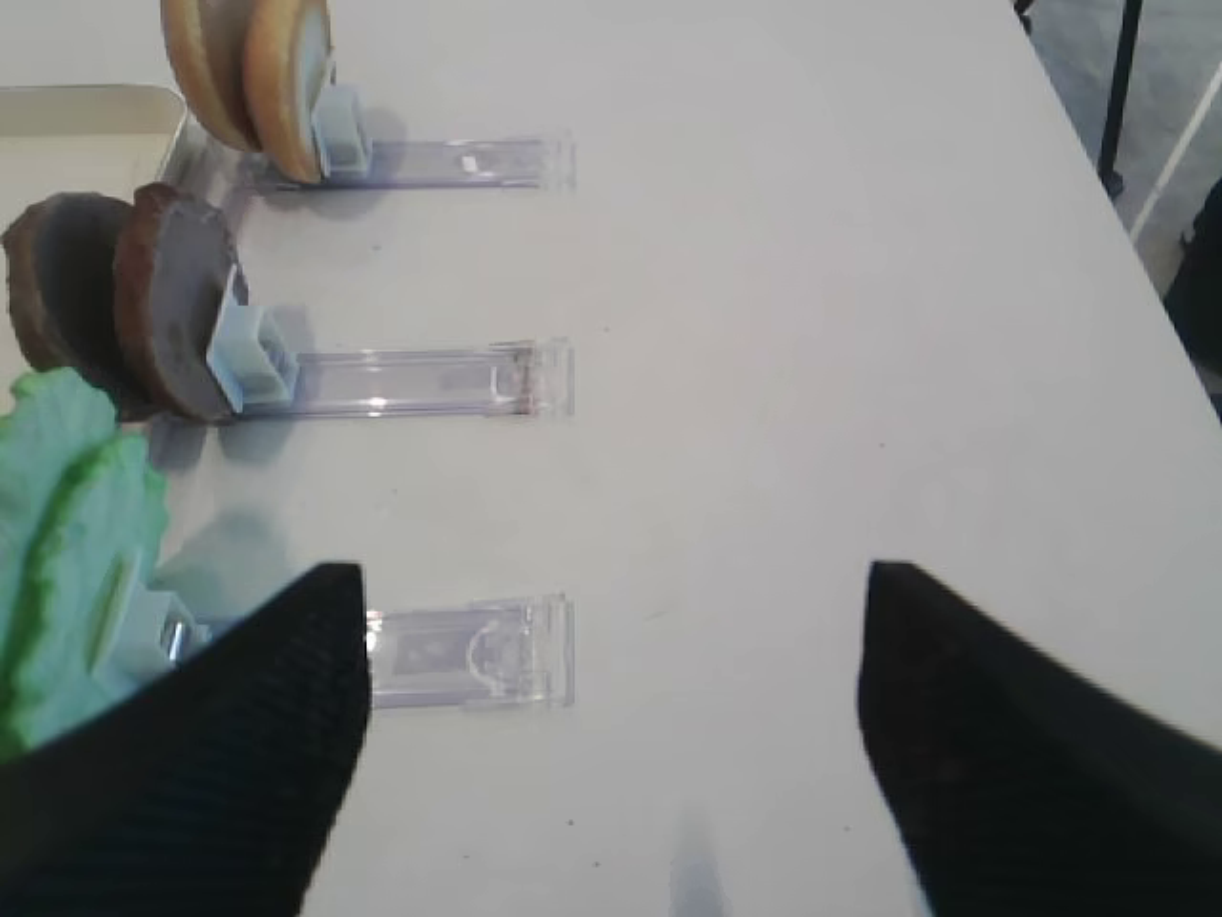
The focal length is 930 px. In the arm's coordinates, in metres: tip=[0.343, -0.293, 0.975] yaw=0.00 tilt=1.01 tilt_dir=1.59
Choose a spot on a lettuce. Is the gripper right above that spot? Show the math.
Lettuce: at (67, 535)
Spot straight below the gripper: (625, 893)
Gap right in the picture ≈ -0.130 m
Gap up in the picture ≈ 0.058 m
Picture right, in the arm's axes = (cos(yaw), sin(yaw)) = (cos(0.00), sin(0.00)) = (1.000, 0.000)
Picture up, in the arm's axes = (-sin(yaw), cos(yaw)) = (0.000, 1.000)
Move = gap right × picture right + gap up × picture up = -0.130 × (1.000, 0.000) + 0.058 × (0.000, 1.000) = (-0.130, 0.058) m
New position = tip + move = (0.343, -0.293) + (-0.130, 0.058) = (0.213, -0.235) m
Distance to move = √((-0.130)² + 0.058²) = 0.142 m
Lined up (within 0.02 m)? 0.142 ≥ 0.02, so no
